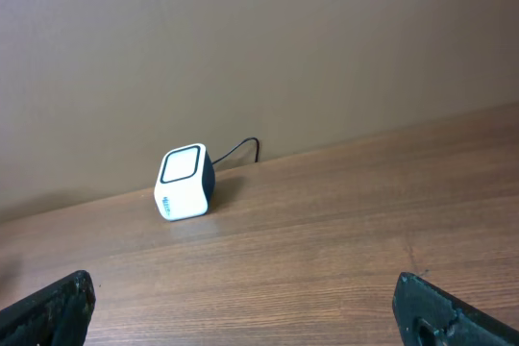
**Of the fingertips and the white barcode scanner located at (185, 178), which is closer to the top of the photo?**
The white barcode scanner located at (185, 178).

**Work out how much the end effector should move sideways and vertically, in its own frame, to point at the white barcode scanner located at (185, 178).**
Left by 10.0 cm, down by 15.5 cm.

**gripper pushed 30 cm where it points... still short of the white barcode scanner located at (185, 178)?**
Yes.

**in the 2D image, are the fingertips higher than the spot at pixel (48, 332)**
Yes.

